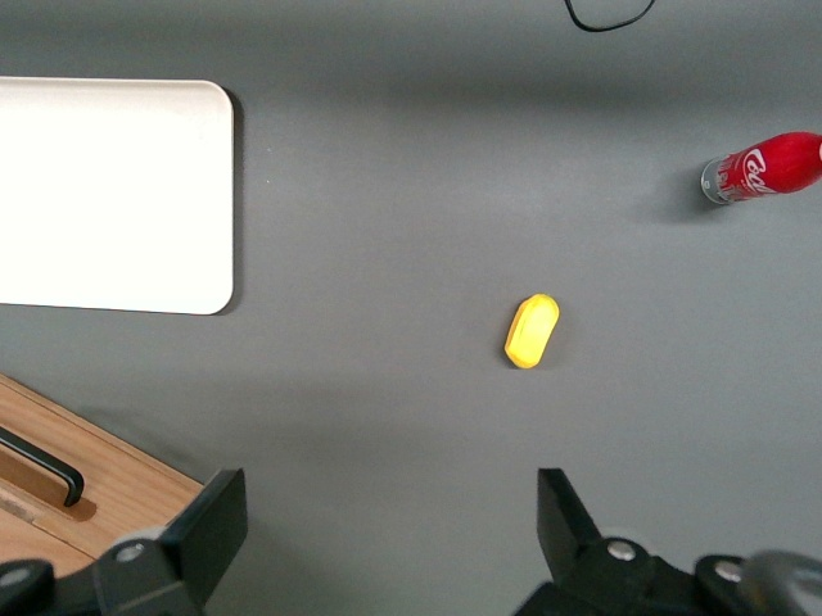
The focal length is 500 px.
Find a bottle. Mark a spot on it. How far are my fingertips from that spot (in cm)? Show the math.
Where the fingertips would meet: pixel (385, 478), depth ~ 15.5 cm
Bottle: pixel (780, 166), depth ~ 41.3 cm
Ahead = object depth - fingertip depth = 41.3 - 15.5 = 25.8 cm
Right of the fingertips ~ 31.6 cm
Down from the fingertips ~ -17.4 cm
Straight-line distance = sqrt(ahead**2 + right**2 + down**2) = sqrt(25.8**2 + 31.6**2 + (-17.4)**2) = 44.4 cm
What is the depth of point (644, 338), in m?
0.556
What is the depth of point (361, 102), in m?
0.545
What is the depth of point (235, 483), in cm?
13.5
